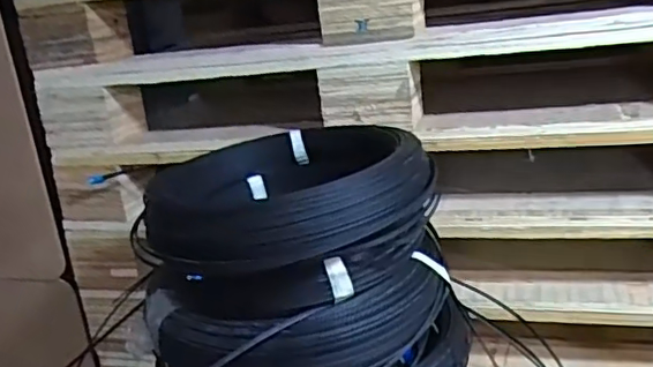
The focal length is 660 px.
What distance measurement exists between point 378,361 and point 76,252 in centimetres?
66.8

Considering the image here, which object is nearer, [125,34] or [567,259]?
[567,259]

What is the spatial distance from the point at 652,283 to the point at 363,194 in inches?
19.52

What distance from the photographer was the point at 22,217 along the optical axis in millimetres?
1972

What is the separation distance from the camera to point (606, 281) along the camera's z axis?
0.932 m

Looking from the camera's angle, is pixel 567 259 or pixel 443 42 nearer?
pixel 443 42

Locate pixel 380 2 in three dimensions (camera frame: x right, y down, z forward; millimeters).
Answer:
(68, -230, 846)

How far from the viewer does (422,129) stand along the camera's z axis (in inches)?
34.87

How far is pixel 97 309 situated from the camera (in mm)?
1162

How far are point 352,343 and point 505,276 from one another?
1.328ft

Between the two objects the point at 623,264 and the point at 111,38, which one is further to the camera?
the point at 111,38

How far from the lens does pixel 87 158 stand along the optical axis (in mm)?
1042

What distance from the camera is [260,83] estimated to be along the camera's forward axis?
1573 millimetres

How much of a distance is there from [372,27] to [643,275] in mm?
510

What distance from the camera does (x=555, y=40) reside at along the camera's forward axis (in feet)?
2.630

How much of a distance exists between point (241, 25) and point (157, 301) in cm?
102.7

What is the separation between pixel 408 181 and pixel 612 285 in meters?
0.419

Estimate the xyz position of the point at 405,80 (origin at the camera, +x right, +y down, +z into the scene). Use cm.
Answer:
(10.3, -13.5, 86.6)

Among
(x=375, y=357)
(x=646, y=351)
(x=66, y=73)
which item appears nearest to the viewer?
(x=375, y=357)

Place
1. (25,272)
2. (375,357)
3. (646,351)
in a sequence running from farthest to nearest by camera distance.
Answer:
(25,272) > (646,351) > (375,357)

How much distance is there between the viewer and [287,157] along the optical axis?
89.7cm

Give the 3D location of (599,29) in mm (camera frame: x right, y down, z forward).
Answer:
(324, -183, 788)

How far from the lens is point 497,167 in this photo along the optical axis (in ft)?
3.473
